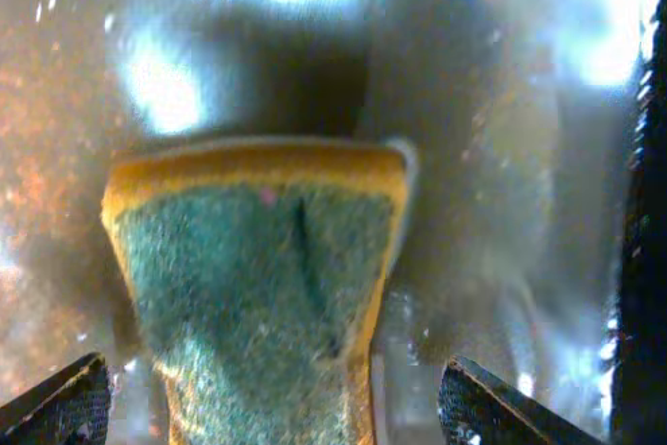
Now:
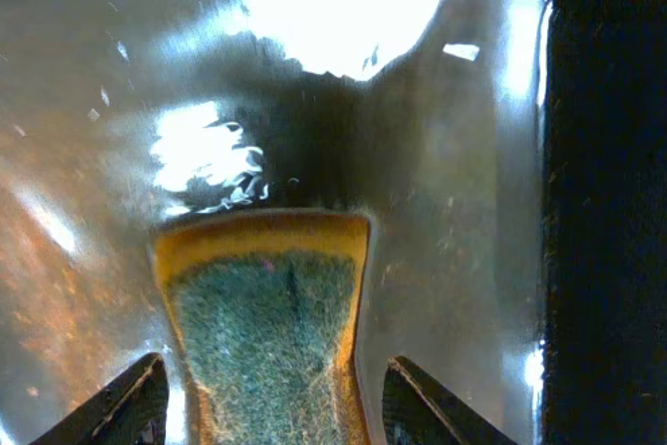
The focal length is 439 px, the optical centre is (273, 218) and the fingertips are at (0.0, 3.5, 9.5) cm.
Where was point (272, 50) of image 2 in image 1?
out of view
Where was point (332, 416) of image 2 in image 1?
[339, 415]
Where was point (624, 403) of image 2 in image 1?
out of view
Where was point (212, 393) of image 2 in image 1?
[177, 376]
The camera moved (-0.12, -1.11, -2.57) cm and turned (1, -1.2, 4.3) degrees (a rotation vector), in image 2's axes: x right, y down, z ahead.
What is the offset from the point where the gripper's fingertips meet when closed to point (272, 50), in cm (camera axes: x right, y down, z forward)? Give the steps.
In image 1: out of view, so can't triangulate
Estimated depth ≈ 10.4 cm
Right of the camera = (x - centre x) · depth / focal length = (272 - 273) · 10.4 / 439 = 0.0 cm
Down from the camera = (y - centre y) · depth / focal length = (50 - 218) · 10.4 / 439 = -4.0 cm
Offset = (right, down, depth) - fingertips = (0.0, -4.0, 10.4) - (0.0, 3.5, 9.5) = (0.0, -7.5, 0.9) cm
Is that point where the fingertips would close? no
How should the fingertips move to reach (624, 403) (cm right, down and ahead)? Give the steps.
In image 1: out of view, so can't triangulate
Estimated depth ≈ 10.6 cm
Right of the camera = (x - centre x) · depth / focal length = (624 - 273) · 10.6 / 439 = 8.5 cm
Down from the camera = (y - centre y) · depth / focal length = (403 - 218) · 10.6 / 439 = 4.5 cm
Offset = (right, down, depth) - fingertips = (8.5, 4.5, 10.6) - (0.0, 3.5, 9.5) = (8.5, 1.0, 1.1) cm
Is that point where the fingertips would close? no
